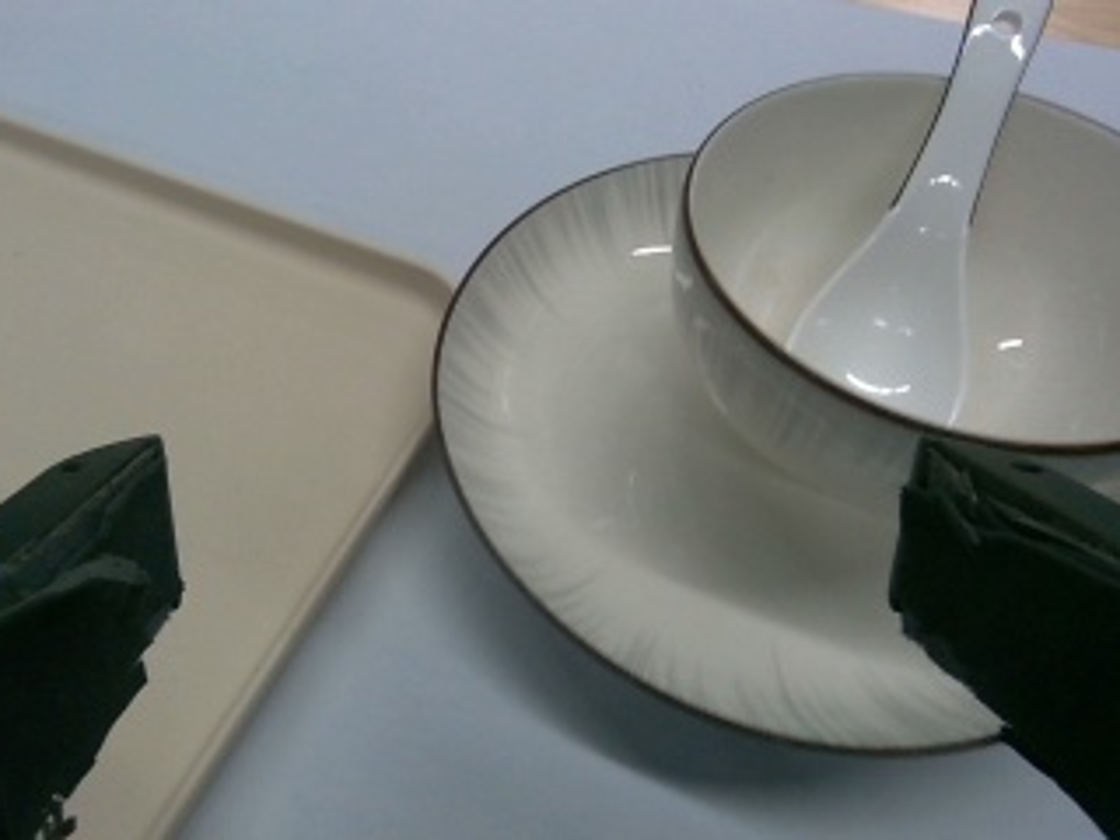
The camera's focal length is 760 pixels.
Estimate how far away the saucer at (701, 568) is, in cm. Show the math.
Physical size ≈ 15.7 cm
Edges: (514, 221), (810, 742)
Apparent size = √((810 - 514)² + (742 - 221)²) = 599 px
Distance from the camera = focal length · physical size / apparent size = 760 · 15.7 / 599 = 19.9 cm
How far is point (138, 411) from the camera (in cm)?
23.6
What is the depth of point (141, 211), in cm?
28.6
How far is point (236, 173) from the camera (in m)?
0.299
